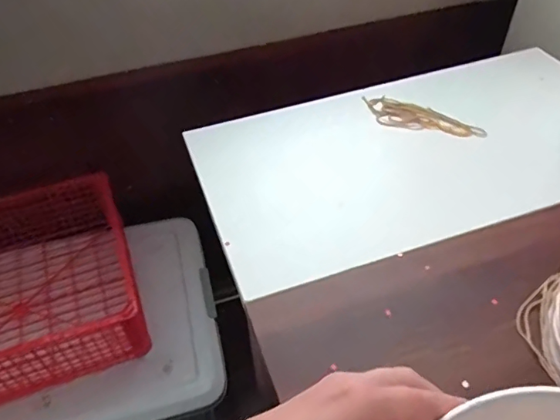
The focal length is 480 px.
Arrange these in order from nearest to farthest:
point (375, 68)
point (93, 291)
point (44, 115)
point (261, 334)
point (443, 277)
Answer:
point (261, 334) → point (443, 277) → point (44, 115) → point (93, 291) → point (375, 68)

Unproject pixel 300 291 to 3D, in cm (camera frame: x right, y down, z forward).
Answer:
(1.9, 7.9, 46.7)

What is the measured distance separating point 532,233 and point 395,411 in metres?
0.35

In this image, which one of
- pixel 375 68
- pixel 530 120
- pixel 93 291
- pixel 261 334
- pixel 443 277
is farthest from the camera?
pixel 375 68

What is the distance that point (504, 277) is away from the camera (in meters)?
0.47

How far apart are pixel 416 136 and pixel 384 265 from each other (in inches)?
8.62

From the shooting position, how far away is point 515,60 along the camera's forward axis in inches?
29.55

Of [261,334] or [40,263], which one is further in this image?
[40,263]

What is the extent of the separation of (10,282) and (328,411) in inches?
35.97

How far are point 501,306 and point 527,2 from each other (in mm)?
670

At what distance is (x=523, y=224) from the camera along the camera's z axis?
0.51m

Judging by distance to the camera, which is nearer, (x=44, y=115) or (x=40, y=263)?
(x=44, y=115)

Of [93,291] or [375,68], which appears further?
[375,68]

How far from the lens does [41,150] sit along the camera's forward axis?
87.5 cm

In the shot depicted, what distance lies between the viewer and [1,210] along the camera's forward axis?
0.92 m

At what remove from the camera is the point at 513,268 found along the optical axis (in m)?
0.48

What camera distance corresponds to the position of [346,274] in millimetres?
478

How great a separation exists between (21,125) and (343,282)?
63.4cm

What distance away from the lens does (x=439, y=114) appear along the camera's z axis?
652 mm

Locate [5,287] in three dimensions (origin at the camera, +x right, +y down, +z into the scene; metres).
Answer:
(-0.540, 0.153, 0.934)

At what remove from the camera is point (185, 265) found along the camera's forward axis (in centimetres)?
96.8

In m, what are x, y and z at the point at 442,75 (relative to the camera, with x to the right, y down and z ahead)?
(0.238, -0.199, 0.712)

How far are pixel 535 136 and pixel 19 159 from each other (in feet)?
2.76
